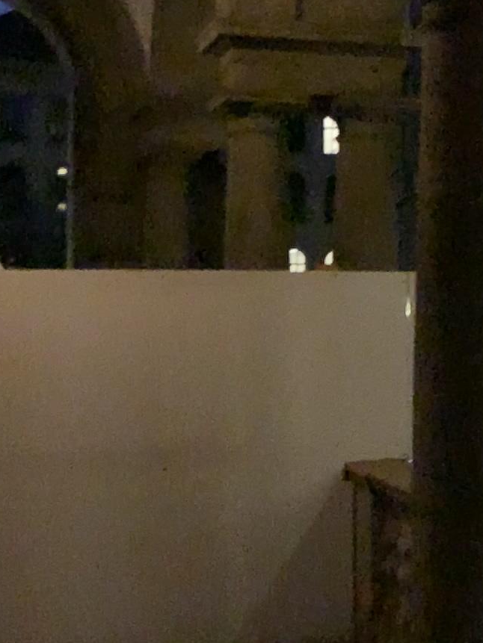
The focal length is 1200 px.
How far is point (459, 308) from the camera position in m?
3.96

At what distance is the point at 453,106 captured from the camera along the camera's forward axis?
3.96 m

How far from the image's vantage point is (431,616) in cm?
402

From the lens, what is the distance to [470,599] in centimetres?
395

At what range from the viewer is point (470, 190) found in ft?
12.9

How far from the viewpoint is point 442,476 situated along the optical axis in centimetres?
398
